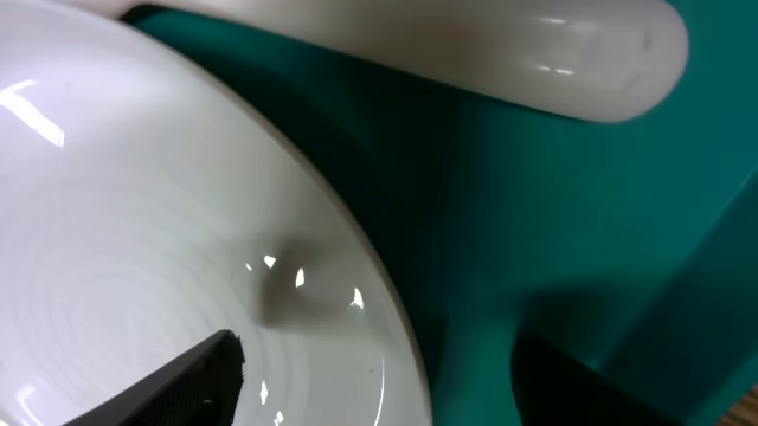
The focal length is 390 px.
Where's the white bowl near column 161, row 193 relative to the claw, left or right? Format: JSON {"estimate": "left"}
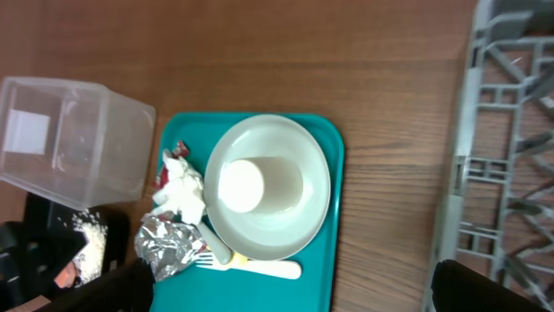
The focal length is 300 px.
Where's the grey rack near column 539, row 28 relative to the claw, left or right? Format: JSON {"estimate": "right"}
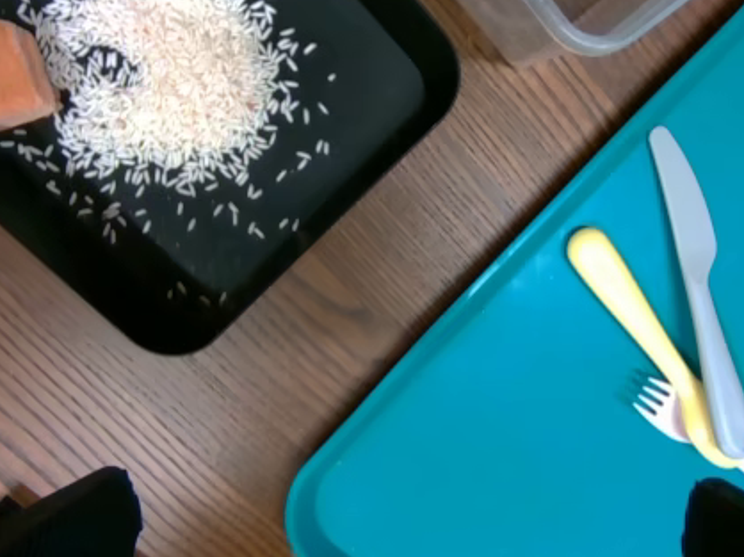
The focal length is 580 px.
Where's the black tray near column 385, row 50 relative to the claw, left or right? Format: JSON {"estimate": "left"}
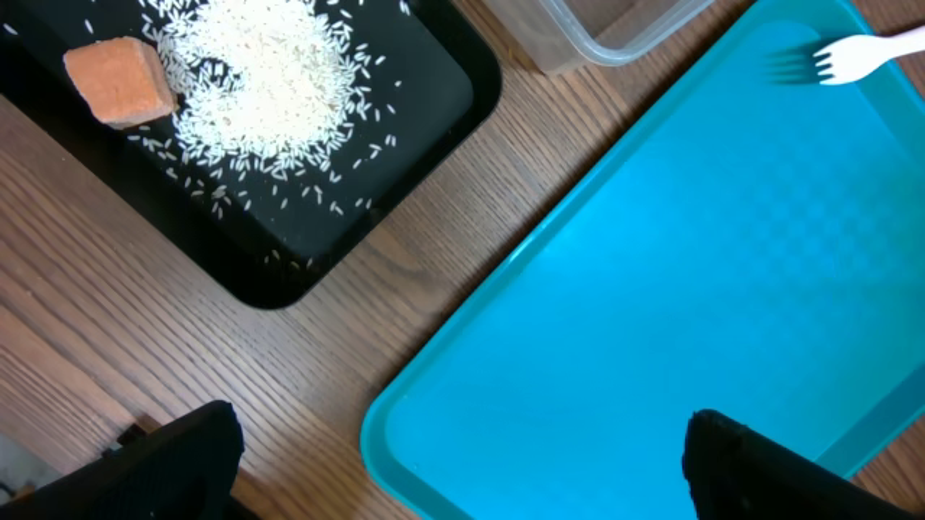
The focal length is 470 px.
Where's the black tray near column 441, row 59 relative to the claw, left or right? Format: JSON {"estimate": "left"}
